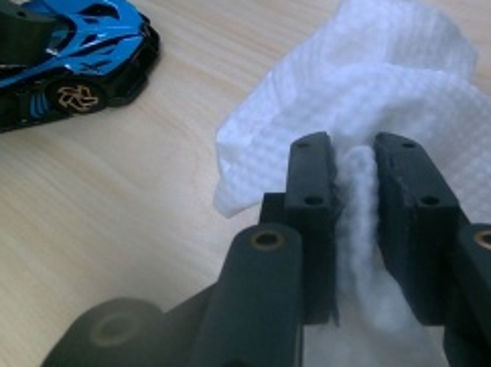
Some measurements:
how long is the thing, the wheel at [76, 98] 2.4 cm
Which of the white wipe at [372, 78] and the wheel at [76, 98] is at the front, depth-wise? the white wipe
